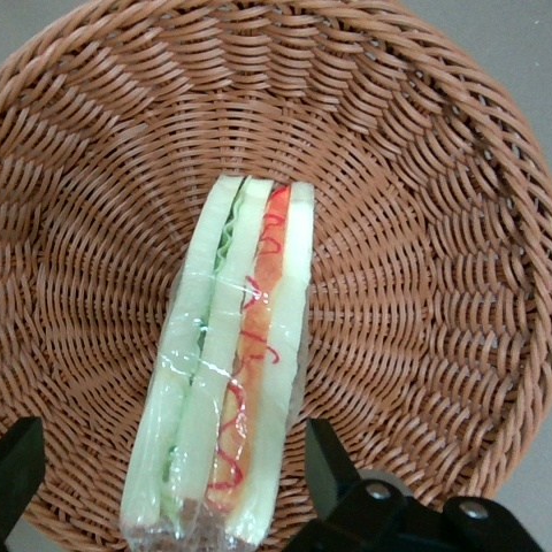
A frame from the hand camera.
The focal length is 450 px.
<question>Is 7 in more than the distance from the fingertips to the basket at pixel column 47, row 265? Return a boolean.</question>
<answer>true</answer>
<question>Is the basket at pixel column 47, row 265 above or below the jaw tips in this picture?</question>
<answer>above</answer>
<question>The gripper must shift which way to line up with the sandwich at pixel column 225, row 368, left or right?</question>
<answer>right</answer>
